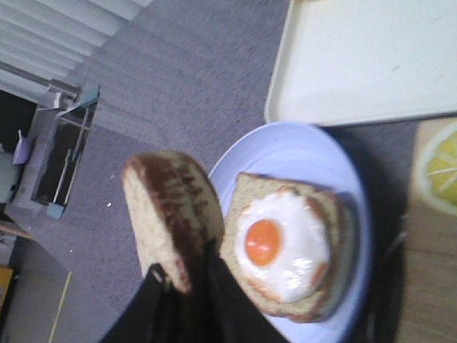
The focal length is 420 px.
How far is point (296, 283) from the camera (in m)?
0.294
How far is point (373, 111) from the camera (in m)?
0.319
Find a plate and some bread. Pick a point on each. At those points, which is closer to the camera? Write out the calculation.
Plate: at (283, 149), depth ≈ 38.1 cm
Bread: at (315, 307), depth ≈ 29.1 cm
Depths: 29.1 < 38.1
Closer: bread
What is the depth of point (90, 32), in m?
1.210
